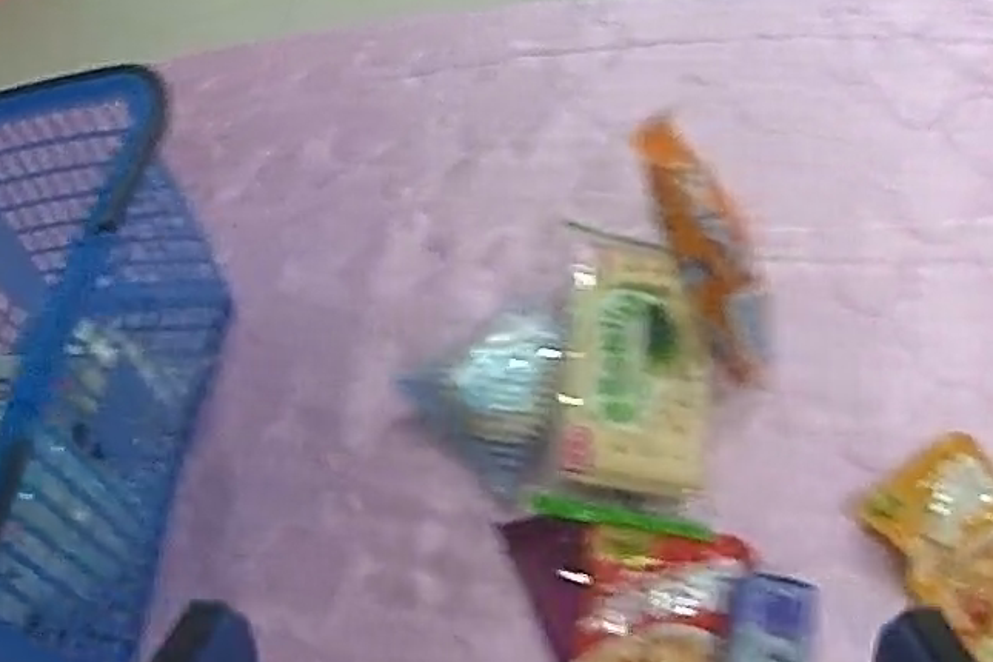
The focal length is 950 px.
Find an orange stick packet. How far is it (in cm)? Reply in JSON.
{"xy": [699, 228], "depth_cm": 33.3}
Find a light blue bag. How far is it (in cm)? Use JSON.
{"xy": [491, 390], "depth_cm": 35.8}
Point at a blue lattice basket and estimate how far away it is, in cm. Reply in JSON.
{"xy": [99, 336], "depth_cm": 30.8}
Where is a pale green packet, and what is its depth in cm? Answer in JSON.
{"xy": [633, 382], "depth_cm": 35.0}
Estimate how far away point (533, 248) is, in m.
0.418
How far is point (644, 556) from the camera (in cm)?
31.9
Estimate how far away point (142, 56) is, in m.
1.358
